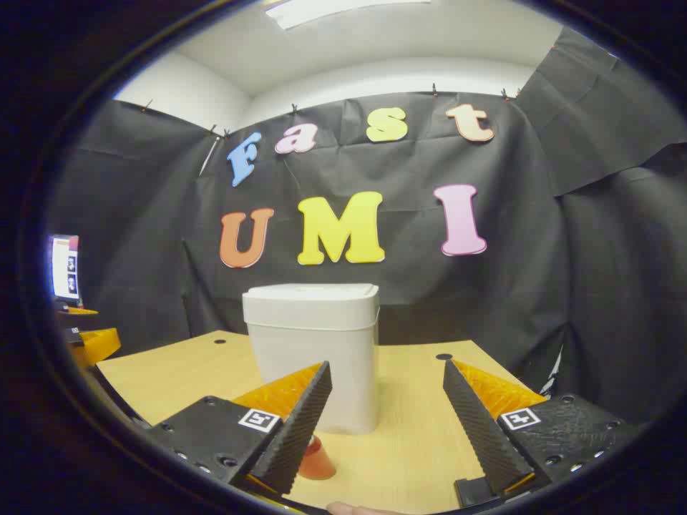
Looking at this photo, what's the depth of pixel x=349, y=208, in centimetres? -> Estimated at 90.0 cm.
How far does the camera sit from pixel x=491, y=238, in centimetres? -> Pixel x=491, y=238 sits about 70.2 cm away.
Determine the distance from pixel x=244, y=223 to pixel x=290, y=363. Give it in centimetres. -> I get 89.6 cm.
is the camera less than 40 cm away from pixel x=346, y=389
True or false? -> True.
